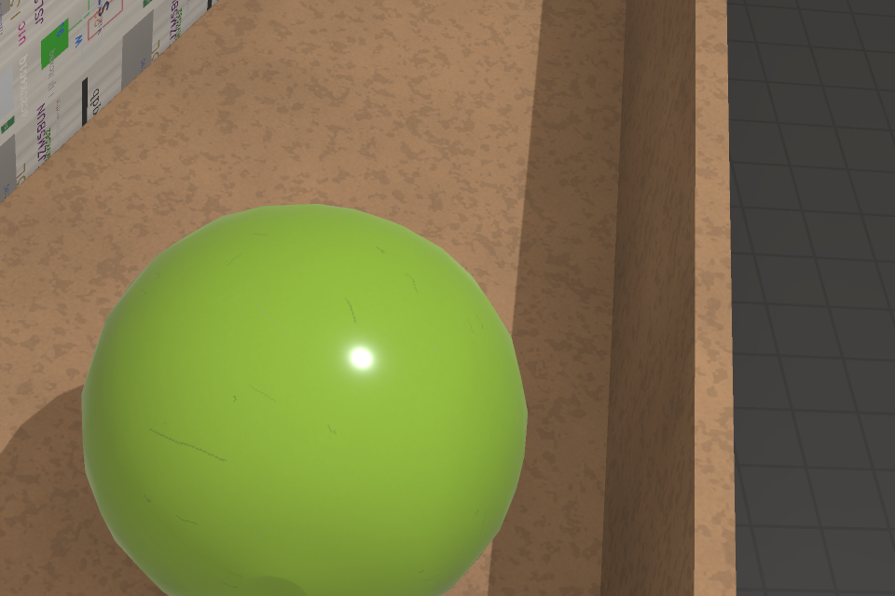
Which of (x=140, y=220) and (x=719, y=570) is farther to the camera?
(x=140, y=220)

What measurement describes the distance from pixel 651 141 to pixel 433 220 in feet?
0.183

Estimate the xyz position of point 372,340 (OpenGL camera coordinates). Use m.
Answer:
(-0.012, -0.007, -0.286)

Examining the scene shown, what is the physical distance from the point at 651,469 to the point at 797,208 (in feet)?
0.454

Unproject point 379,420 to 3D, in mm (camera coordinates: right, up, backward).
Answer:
(-11, -20, -283)

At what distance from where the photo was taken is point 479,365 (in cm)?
29.8

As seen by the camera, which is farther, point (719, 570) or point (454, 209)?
point (454, 209)

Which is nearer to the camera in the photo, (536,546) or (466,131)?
(536,546)

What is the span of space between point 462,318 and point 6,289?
12.7 cm

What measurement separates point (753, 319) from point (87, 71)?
166 millimetres

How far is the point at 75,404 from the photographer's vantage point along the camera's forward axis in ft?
1.192

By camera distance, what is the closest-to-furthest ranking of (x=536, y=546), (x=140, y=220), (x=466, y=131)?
(x=536, y=546), (x=140, y=220), (x=466, y=131)

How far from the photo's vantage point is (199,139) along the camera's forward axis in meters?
0.419

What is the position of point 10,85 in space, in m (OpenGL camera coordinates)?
(-0.093, 0.045, -0.374)

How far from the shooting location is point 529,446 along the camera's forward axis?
14.77 inches

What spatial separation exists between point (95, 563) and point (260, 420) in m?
0.077

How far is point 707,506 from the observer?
11.14 inches

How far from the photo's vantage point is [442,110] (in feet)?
1.439

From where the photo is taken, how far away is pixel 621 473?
35.5cm

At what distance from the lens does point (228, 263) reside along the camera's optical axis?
29.4 cm

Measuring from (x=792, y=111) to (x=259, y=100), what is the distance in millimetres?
142

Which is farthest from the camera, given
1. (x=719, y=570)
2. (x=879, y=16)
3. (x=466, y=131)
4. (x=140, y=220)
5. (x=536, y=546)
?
(x=879, y=16)

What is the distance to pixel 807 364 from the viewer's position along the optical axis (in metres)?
0.407
